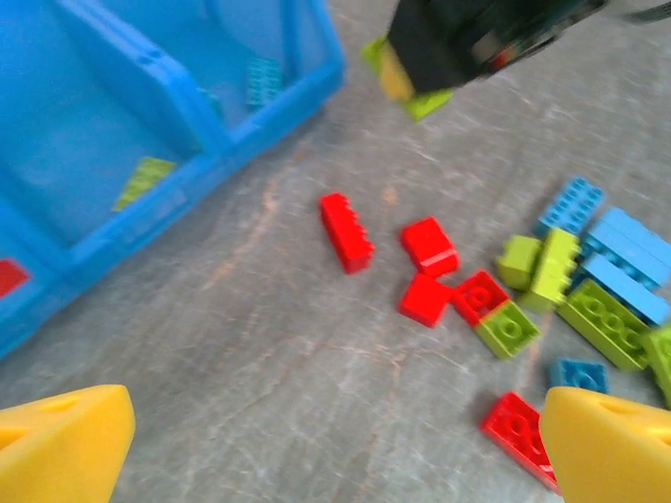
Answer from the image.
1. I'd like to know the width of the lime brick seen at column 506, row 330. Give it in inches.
~1.4 inches
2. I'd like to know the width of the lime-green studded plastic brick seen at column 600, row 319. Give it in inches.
~1.4 inches
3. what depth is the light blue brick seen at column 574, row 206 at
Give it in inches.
~14.1 inches
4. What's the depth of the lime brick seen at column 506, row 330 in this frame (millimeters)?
~313 millimeters
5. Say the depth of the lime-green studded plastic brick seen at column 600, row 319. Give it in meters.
~0.312 meters
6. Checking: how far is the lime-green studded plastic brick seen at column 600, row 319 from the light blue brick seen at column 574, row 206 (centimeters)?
~10.1 centimeters
